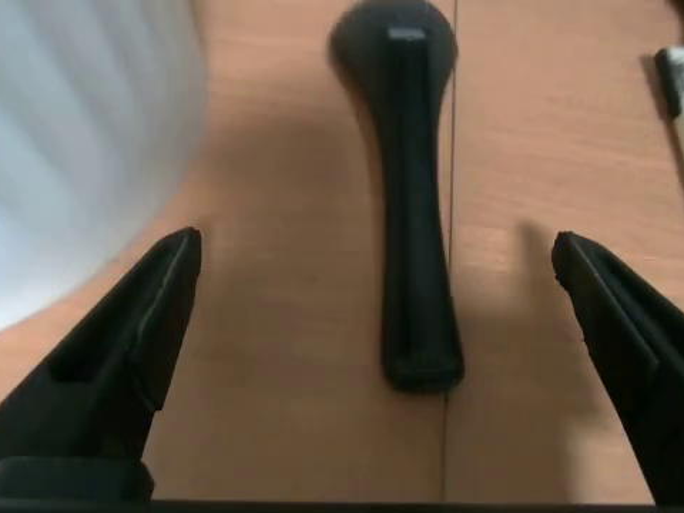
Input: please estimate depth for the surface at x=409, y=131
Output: Approximately 0.152 meters
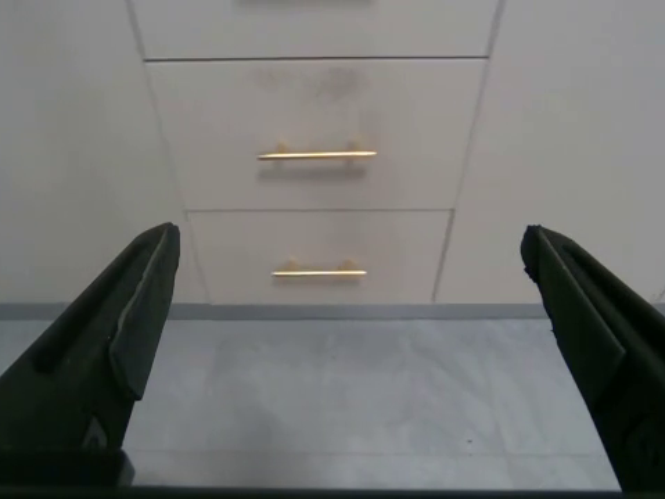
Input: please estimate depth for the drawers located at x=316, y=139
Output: Approximately 0.604 meters
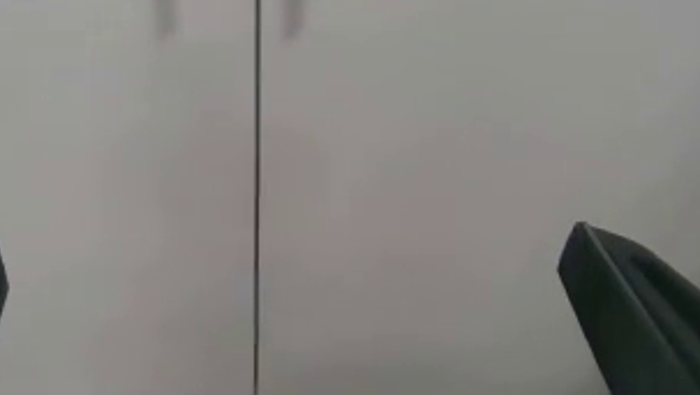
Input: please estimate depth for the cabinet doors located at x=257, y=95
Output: Approximately 0.508 meters
